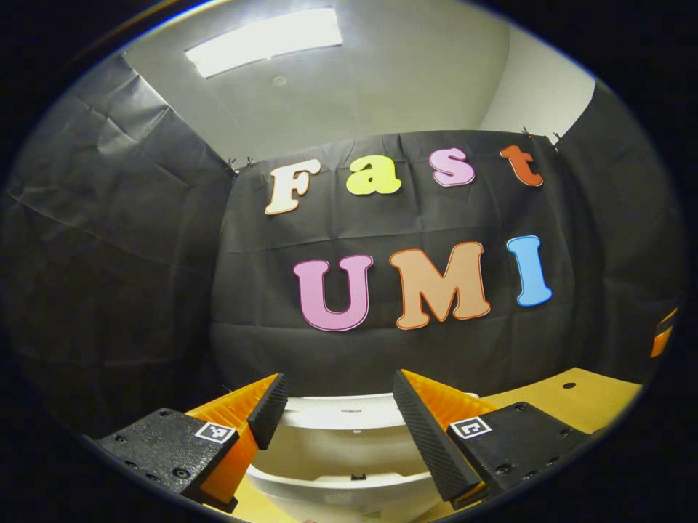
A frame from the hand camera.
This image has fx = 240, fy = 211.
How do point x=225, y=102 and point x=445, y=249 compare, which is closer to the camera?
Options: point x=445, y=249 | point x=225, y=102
point x=445, y=249
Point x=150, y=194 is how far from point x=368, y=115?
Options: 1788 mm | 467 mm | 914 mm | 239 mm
1788 mm
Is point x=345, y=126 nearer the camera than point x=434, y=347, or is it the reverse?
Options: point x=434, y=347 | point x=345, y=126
point x=434, y=347
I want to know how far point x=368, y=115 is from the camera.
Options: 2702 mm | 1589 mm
1589 mm
